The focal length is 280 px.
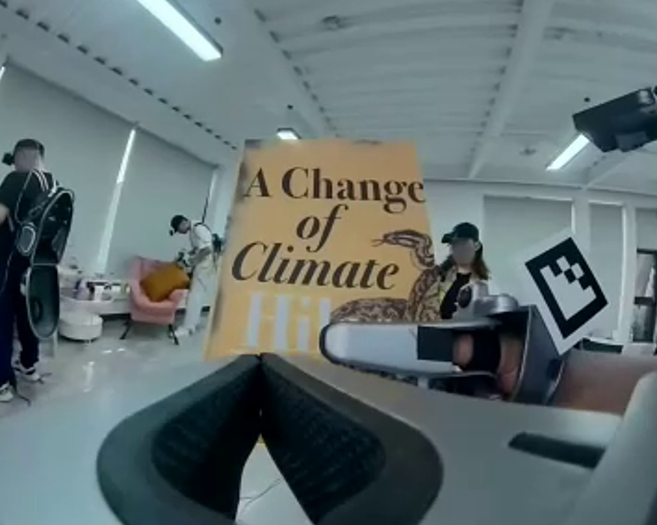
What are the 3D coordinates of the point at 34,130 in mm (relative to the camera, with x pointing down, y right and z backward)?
(-1358, -3130, -1782)

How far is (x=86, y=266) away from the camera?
2784 mm

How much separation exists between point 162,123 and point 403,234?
4443 millimetres

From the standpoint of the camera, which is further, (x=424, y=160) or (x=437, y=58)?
(x=424, y=160)

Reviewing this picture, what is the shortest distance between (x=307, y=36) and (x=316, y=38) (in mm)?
87

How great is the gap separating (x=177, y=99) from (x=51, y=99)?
1.69m

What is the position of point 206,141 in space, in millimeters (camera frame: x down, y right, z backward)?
(-2090, -2056, -4268)

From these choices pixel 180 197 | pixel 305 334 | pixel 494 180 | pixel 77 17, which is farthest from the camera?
pixel 494 180

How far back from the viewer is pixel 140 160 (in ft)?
10.79

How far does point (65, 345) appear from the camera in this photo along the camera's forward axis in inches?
80.01

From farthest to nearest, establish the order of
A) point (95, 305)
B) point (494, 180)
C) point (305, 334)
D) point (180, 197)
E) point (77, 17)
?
point (494, 180), point (180, 197), point (95, 305), point (77, 17), point (305, 334)

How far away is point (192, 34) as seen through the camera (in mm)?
1486

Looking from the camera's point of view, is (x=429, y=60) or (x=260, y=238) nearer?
(x=260, y=238)

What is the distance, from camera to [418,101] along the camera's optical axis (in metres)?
3.02

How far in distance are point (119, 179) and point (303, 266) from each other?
13.454ft

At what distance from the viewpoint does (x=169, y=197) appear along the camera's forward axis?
12.967ft

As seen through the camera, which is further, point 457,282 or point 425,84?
point 425,84

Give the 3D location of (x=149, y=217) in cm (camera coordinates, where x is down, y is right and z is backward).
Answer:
(-61.9, -266.2, -362.8)

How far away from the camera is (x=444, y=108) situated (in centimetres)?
312.9

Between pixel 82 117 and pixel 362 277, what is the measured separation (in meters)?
4.01

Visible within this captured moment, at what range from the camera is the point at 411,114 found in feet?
10.94

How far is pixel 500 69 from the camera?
2265 millimetres

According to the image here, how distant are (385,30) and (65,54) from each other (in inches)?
133.54
